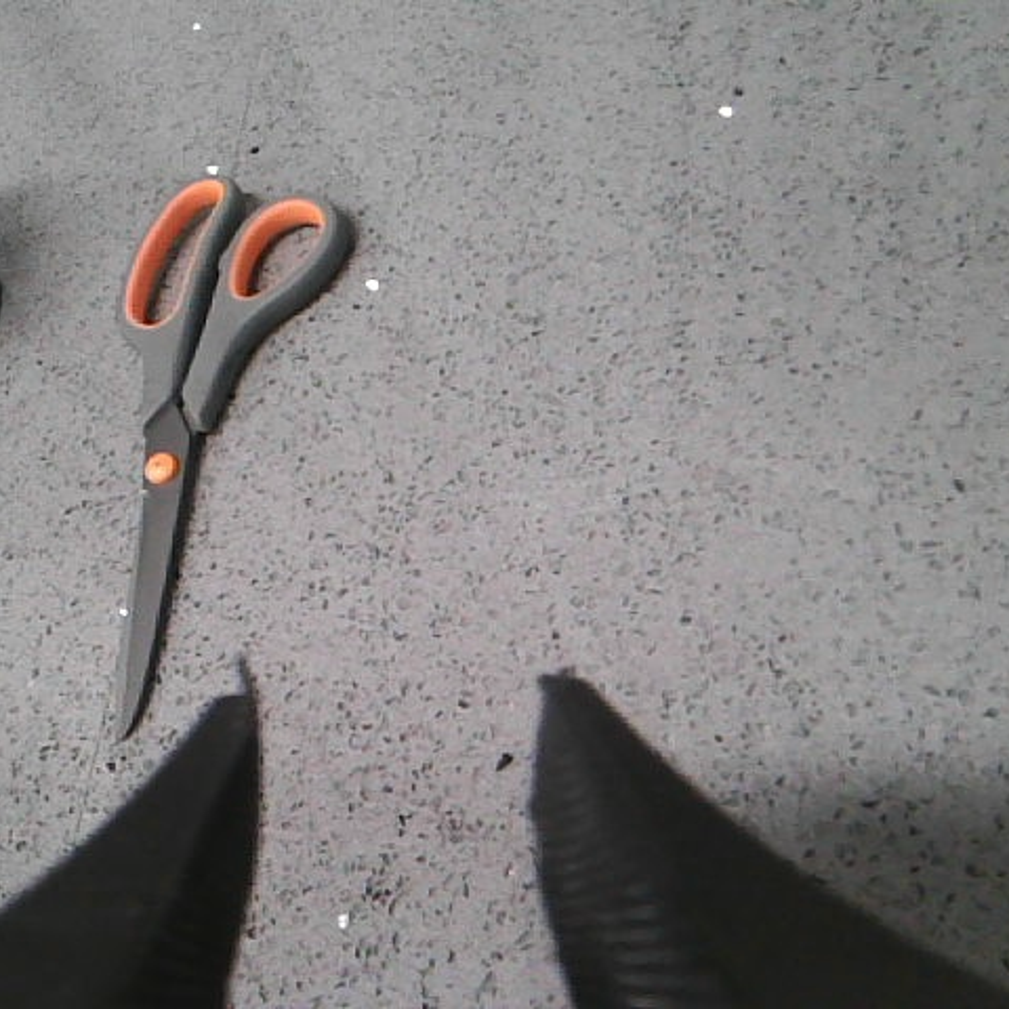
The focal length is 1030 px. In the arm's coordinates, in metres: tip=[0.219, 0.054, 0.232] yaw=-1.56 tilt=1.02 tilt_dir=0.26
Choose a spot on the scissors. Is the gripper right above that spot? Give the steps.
Scissors: at (196, 347)
Where the gripper would land: (635, 952)
Gap right in the image: about -0.109 m
Gap up in the image: about 0.189 m
Image right, in the arm's axes = (cos(yaw), sin(yaw)) = (cos(-1.56), sin(-1.56)) = (0.011, -1.000)
Image up, in the arm's axes = (-sin(yaw), cos(yaw)) = (1.000, 0.011)
Move = gap right * image right + gap up * image up = -0.109 * (0.011, -1.000) + 0.189 * (1.000, 0.011) = (0.188, 0.111) m
New position = tip + move = (0.219, 0.054) + (0.188, 0.111) = (0.407, 0.165) m
Length of the move = sqrt(0.188^2 + 0.111^2) = 0.218 m
Lined up (within 0.02 m)? 0.218 >= 0.02, so no
